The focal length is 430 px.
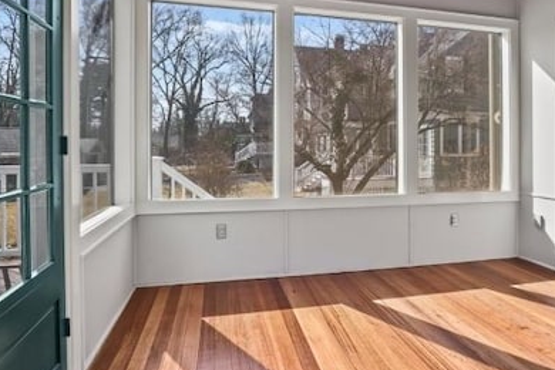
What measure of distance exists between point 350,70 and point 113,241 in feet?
8.00

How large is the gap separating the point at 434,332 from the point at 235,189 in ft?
6.52

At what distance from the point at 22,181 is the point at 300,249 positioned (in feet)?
8.09

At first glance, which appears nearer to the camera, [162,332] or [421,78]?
[162,332]

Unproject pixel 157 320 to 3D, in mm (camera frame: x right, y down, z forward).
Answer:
(-771, 887, 3070)

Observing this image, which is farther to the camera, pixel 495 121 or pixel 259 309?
pixel 495 121

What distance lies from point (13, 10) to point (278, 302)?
242 cm

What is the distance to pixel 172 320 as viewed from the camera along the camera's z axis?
306cm

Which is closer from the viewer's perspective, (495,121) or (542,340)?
(542,340)

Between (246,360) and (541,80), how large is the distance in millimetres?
3587

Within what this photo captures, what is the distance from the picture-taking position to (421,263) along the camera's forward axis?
4.10 meters

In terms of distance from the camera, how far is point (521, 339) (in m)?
2.50

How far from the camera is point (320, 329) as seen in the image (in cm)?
281

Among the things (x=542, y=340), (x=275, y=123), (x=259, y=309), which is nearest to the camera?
(x=542, y=340)

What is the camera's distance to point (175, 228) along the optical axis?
3.76 metres

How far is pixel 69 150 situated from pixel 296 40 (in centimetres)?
227

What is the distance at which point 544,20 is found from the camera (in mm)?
3704

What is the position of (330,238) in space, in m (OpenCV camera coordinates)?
(0.51, 0.48, 3.95)

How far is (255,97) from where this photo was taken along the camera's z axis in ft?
12.5

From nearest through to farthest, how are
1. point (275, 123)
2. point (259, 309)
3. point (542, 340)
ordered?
point (542, 340) → point (259, 309) → point (275, 123)

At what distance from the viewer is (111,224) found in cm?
297

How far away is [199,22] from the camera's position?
3684 mm

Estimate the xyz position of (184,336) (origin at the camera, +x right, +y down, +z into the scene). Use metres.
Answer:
(-0.55, 0.91, 2.82)
